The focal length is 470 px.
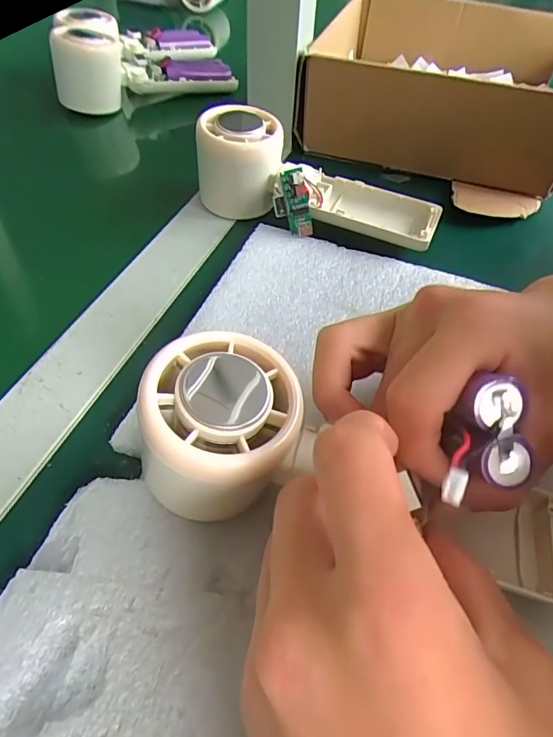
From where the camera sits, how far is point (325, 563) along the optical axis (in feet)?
0.371

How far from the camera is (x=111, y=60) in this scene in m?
0.417

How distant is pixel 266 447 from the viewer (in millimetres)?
153

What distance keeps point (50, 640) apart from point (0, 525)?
56mm

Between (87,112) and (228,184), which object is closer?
(228,184)

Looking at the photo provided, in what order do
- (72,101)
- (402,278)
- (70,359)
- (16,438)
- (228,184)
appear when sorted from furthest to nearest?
(72,101), (228,184), (402,278), (70,359), (16,438)

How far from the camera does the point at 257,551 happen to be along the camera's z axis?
182mm

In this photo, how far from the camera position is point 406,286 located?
27.8 cm

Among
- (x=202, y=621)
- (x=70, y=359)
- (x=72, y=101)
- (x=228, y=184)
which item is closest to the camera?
(x=202, y=621)

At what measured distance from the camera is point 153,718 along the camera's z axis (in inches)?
5.86

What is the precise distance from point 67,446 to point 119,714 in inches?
4.31

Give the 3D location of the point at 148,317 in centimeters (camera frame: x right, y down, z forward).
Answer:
(-7.3, -2.9, 27.0)

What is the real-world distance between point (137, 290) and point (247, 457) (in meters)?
0.166

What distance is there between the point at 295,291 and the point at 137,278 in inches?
3.75

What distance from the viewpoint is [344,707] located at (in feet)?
0.300

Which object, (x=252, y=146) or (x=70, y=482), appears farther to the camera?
(x=252, y=146)

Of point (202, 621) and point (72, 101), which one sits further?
point (72, 101)

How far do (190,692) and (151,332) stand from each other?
0.558ft

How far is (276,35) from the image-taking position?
343 mm

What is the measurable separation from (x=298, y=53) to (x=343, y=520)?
1.182 ft

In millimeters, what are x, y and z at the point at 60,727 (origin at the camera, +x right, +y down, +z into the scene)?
(-66, 110, 146)

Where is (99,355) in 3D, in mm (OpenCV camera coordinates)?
(-94, -7, 251)

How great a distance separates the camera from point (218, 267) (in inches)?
12.04
